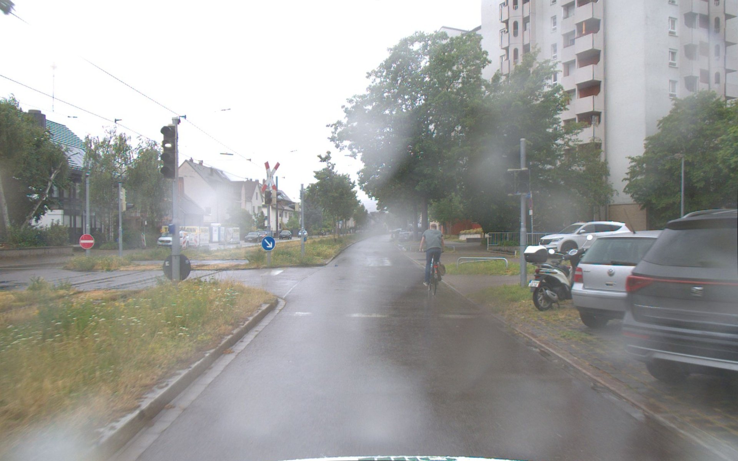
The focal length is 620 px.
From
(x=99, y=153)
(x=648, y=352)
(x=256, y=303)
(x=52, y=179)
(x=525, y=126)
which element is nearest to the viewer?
(x=648, y=352)

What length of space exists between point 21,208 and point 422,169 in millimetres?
26106

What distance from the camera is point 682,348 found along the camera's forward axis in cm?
525

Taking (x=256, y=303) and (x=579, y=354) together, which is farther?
(x=256, y=303)

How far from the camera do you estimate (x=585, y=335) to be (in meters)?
9.03

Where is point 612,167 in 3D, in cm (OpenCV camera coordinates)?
(2127, -503, 5557)

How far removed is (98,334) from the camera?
7.08 metres

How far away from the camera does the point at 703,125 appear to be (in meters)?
47.0

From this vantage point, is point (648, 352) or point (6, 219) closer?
point (648, 352)

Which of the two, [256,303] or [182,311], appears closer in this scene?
[182,311]

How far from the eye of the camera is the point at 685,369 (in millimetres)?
5365

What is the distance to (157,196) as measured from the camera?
5533cm

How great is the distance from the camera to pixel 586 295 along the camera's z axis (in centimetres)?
915

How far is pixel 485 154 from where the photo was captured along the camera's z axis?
44.1 m

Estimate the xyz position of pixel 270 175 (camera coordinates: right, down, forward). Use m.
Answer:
(-4.37, -2.06, 26.01)

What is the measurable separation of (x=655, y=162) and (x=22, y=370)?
166 feet

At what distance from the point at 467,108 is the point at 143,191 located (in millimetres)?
27445

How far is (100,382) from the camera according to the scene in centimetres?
526

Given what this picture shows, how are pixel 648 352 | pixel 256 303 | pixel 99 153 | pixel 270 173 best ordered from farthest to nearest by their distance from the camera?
pixel 99 153
pixel 270 173
pixel 256 303
pixel 648 352

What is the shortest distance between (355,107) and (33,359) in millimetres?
36942

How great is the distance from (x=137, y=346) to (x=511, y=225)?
38.6 m

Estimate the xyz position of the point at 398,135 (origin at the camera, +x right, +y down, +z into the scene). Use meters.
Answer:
(1.72, -6.46, 45.86)

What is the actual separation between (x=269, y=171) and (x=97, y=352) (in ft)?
65.0
